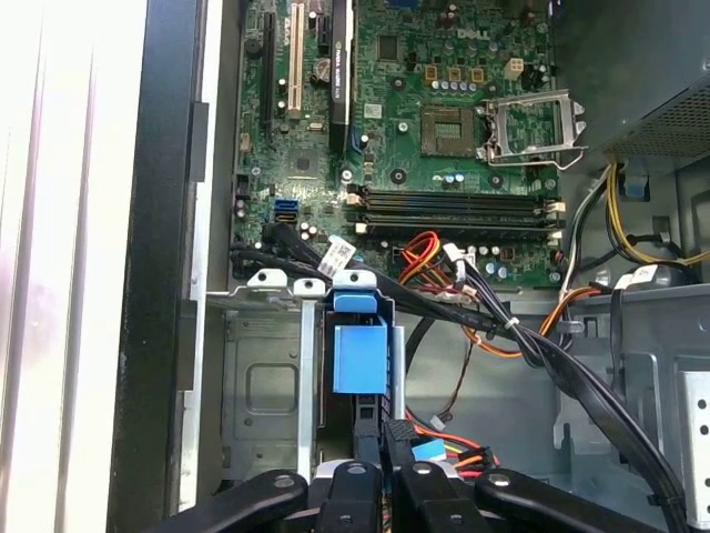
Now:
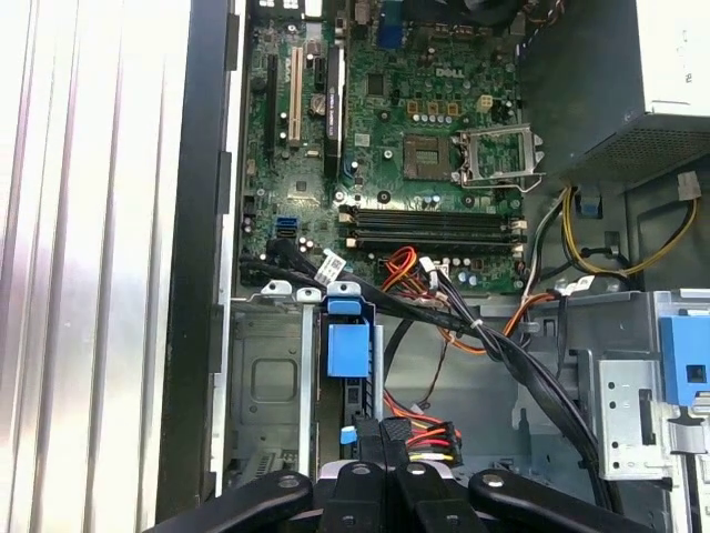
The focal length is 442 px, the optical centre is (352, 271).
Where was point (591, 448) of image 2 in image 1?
[667, 480]
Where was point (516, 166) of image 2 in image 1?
[550, 140]
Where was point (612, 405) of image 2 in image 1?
[704, 430]
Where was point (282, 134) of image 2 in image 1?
[280, 104]
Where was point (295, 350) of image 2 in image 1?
[296, 353]
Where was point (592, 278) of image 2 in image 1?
[654, 268]
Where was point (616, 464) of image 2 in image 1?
[708, 508]
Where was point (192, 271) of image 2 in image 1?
[154, 256]
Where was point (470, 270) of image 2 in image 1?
[499, 260]
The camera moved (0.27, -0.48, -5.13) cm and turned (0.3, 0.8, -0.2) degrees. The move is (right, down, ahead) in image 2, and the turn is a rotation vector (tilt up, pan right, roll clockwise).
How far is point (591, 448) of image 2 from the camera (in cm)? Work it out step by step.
Same point in image 1: (667, 480)
Lens distortion: small
With the camera's turn undone = (667, 480) rotated by (-0.3, -0.8, 0.2) degrees = (658, 482)
Disparity in x = 658 - 591 = 67 px
Pixels from centre = 658 - 352 = 306 px
Depth = (focal length × move right - pixels from centre × move ahead) / disparity = (442 × 0.27 - 306 × (-5.13)) / 67 = (119.34 - (-1569.78)) / 67 = 1689.12 / 67 = 25.2 cm
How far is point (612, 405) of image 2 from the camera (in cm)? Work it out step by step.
Same point in image 1: (704, 430)
Lens distortion: small
With the camera's turn undone = (704, 430) rotated by (-0.3, -0.8, 0.2) degrees = (694, 432)
Disparity in x = 694 - 612 = 82 px
Pixels from centre = 694 - 352 = 342 px
Depth = (focal length × move right - pixels from centre × move ahead) / disparity = (442 × 0.27 - 342 × (-5.13)) / 82 = (119.34 - (-1754.46)) / 82 = 1873.8 / 82 = 22.9 cm
